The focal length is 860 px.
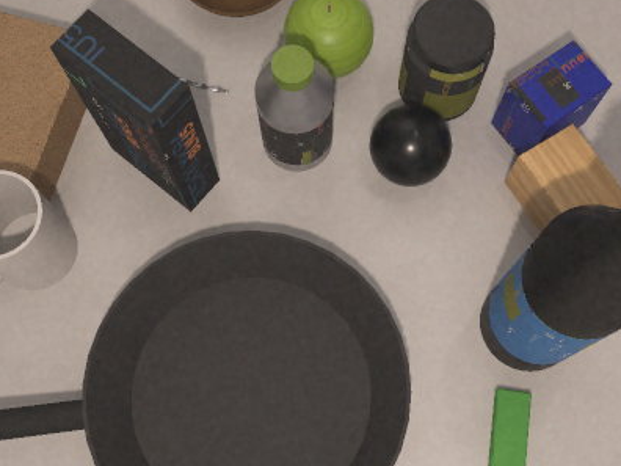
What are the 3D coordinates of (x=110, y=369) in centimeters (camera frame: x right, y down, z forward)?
(-15.1, 10.3, 65.2)

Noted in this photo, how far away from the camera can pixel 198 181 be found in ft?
2.237

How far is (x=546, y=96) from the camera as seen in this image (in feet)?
2.159

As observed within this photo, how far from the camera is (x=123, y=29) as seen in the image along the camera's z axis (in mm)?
765

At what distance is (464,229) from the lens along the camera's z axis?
70.8cm

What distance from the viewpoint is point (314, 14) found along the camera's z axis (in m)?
0.690

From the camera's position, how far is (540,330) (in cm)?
54.9

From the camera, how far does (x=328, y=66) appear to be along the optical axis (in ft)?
2.304

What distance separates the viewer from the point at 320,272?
0.672 meters
